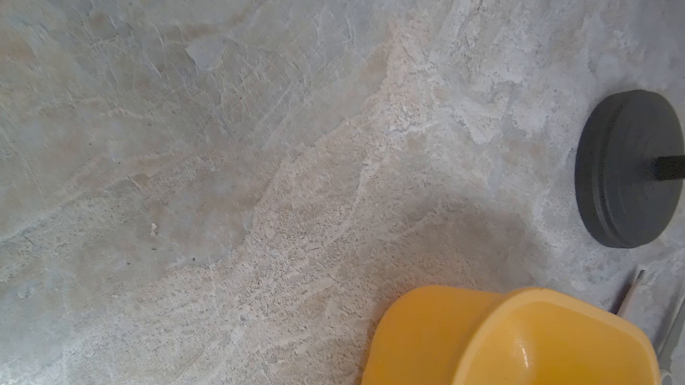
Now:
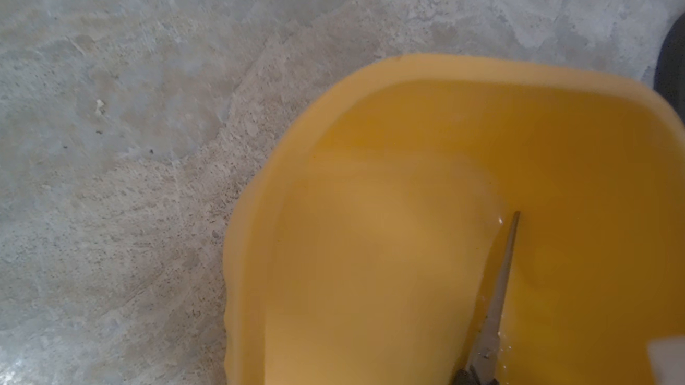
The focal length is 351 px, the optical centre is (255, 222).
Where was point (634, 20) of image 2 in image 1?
[562, 112]
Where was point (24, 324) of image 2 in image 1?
out of view
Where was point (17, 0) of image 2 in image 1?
[89, 151]
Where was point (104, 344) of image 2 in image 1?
out of view
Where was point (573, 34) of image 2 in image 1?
[515, 129]
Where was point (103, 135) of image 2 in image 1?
[156, 251]
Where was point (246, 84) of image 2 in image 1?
[265, 198]
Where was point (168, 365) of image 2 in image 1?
out of view
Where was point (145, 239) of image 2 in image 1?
[190, 328]
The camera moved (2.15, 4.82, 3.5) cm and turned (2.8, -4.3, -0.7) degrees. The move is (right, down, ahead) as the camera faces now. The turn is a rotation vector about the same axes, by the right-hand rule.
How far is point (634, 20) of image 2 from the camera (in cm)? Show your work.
In image 1: (562, 112)
Lens distortion: small, but non-square pixels can throw off triangulation
Estimated depth ≈ 19.6 cm
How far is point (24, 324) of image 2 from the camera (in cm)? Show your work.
In image 1: out of view, so can't triangulate
Estimated depth ≈ 11.8 cm
